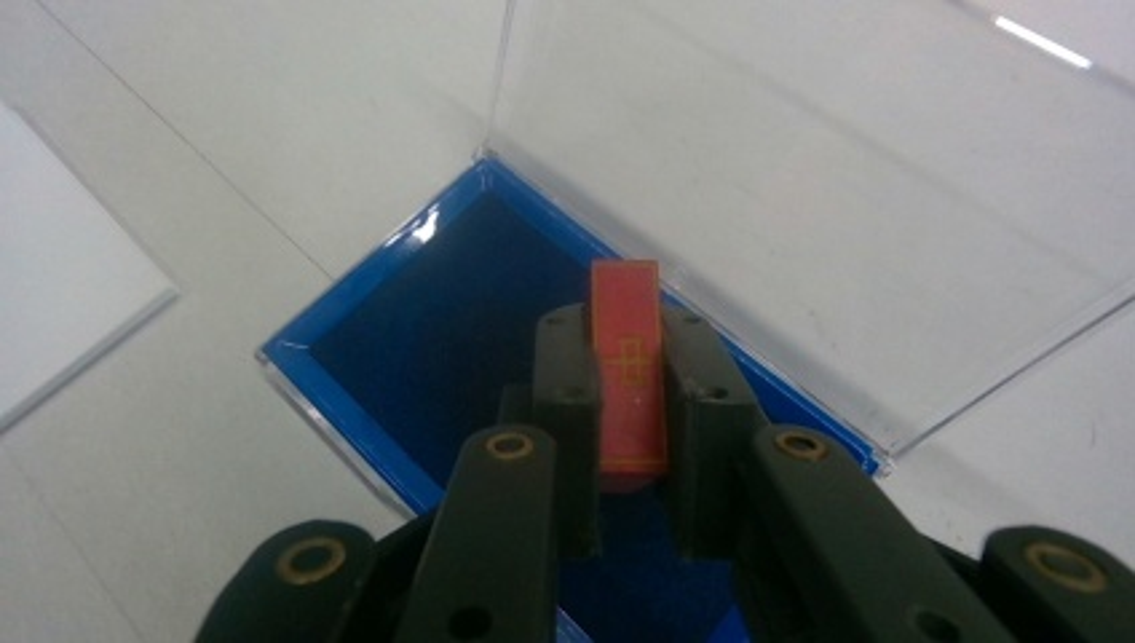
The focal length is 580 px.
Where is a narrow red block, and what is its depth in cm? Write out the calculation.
Position in the image: (625, 279)
Edge pixels: (623, 260), (633, 487)
Size in the image = √((633 - 623)² + (487 - 260)²) = 227 px
Physical size ≈ 3.7 cm
Depth = focal length · physical size / size in the image = 580 · 3.7 / 227 = 9.5 cm
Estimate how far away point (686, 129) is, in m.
0.196
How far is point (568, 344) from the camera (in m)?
0.093
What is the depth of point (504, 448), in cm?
7.3
